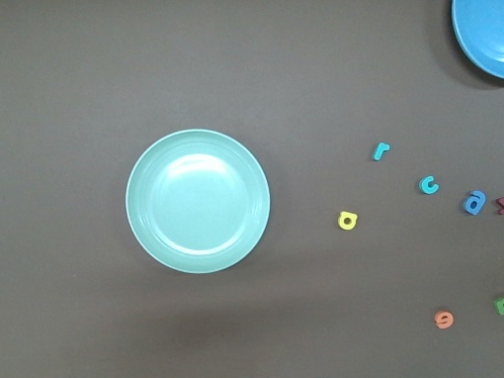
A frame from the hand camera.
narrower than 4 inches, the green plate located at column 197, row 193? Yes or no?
No.
